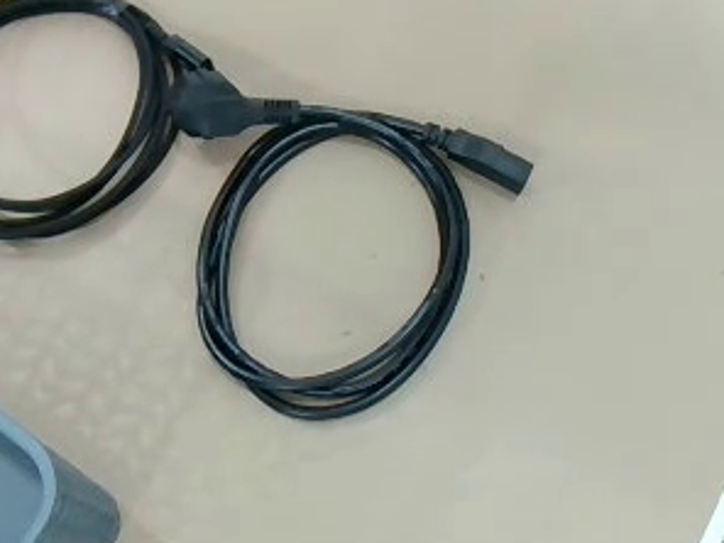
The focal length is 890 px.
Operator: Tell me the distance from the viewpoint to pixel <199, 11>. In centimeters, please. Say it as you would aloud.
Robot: fifty-one centimetres
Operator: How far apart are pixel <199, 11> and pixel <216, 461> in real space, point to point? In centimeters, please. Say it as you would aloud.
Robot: twenty-seven centimetres
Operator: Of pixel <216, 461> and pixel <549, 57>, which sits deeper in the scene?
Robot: pixel <549, 57>
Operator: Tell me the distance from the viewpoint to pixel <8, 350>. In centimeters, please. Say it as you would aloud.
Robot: forty-four centimetres
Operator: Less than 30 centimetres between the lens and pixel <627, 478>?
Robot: nope
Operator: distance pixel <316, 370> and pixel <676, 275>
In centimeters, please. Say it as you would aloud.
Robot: twenty centimetres
